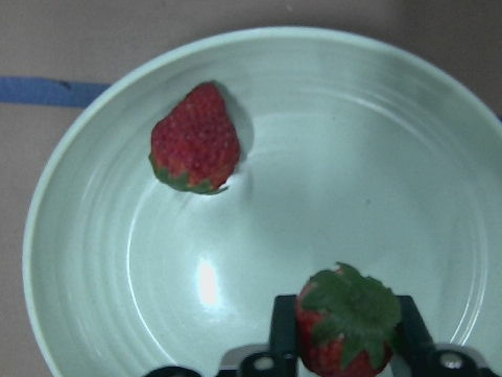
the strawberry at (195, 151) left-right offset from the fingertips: 2.0 inches left
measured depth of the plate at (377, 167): 7.3 inches
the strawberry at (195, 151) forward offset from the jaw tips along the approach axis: 0.6 inches
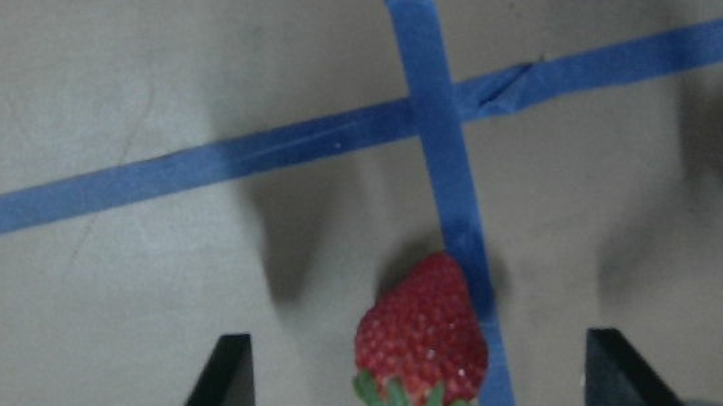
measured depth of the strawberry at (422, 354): 5.3 inches
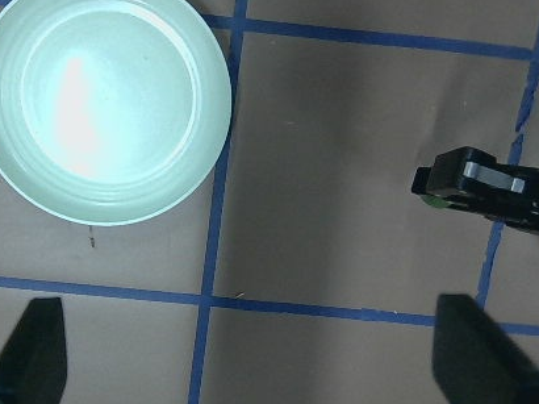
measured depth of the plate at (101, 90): 18.8 inches
